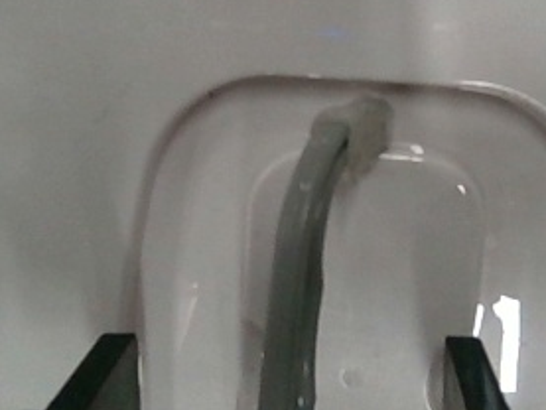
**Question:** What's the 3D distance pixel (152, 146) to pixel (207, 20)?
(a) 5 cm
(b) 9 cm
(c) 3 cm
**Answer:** c

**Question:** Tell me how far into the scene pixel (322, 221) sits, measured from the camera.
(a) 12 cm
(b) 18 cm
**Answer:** b

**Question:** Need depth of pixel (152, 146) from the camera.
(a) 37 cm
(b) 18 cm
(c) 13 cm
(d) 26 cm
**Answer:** b

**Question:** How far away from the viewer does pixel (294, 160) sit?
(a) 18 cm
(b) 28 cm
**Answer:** a

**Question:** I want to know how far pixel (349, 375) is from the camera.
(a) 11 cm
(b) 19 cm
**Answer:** b

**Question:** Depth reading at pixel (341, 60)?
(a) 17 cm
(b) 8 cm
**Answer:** a

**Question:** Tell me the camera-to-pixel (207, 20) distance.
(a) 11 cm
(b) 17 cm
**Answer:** b

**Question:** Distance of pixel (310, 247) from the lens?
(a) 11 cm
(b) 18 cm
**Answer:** b

